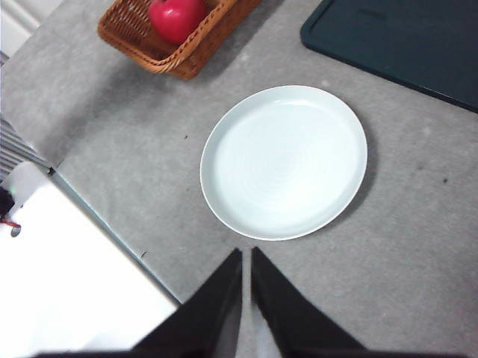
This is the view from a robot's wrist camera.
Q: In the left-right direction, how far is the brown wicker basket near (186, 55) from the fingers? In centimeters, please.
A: left: 7.3
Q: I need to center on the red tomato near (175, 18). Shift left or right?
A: left
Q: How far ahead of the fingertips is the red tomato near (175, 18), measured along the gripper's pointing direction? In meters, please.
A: 0.399
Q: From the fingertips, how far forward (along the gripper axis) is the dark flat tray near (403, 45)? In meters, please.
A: 0.307
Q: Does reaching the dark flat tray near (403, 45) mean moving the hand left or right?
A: right
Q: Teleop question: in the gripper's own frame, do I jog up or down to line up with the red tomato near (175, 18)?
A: up
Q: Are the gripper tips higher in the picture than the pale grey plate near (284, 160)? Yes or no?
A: No
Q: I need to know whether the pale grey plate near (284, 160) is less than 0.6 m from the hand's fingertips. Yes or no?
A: Yes
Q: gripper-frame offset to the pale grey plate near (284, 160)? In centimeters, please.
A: right: 4.4, down: 4.7, forward: 25.7
